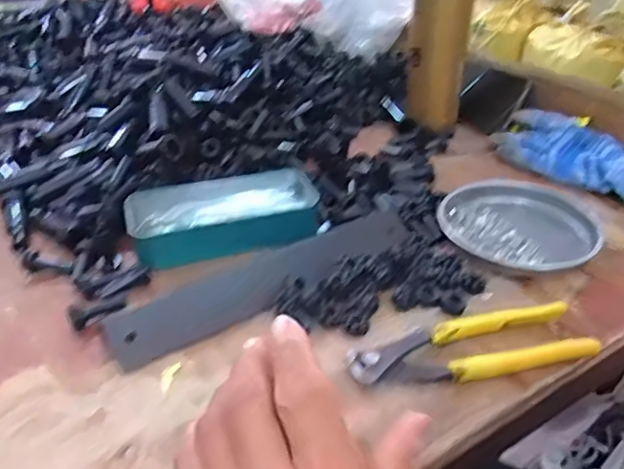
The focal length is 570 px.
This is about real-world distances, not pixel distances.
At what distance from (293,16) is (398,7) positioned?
13.5 centimetres

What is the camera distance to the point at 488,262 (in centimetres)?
45.5

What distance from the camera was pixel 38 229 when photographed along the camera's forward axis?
0.49 metres

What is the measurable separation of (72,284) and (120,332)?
0.07m

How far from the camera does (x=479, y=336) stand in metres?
0.39

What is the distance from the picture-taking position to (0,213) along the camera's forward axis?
0.50 m

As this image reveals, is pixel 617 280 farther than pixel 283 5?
No

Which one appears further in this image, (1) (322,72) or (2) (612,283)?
(1) (322,72)

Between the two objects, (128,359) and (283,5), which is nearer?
(128,359)

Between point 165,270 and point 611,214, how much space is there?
0.41 m

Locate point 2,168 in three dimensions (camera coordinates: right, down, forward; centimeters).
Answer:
(-29.5, -6.2, 54.9)

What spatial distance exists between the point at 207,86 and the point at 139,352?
0.34 metres

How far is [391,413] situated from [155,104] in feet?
1.29

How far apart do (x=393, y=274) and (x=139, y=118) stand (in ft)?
1.01

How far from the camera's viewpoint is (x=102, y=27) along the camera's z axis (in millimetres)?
865

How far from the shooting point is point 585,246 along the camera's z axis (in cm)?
48.5

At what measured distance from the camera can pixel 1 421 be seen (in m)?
0.34

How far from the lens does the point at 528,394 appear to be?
0.36 meters

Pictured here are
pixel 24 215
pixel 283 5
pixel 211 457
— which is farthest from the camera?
pixel 283 5

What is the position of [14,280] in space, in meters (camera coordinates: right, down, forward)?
(-0.227, 0.035, 0.441)

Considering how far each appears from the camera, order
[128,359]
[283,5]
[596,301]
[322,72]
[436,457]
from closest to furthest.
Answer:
[436,457] → [128,359] → [596,301] → [322,72] → [283,5]

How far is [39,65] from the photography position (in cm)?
77.9

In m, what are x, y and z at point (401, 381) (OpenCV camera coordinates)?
(0.057, 0.093, 0.365)
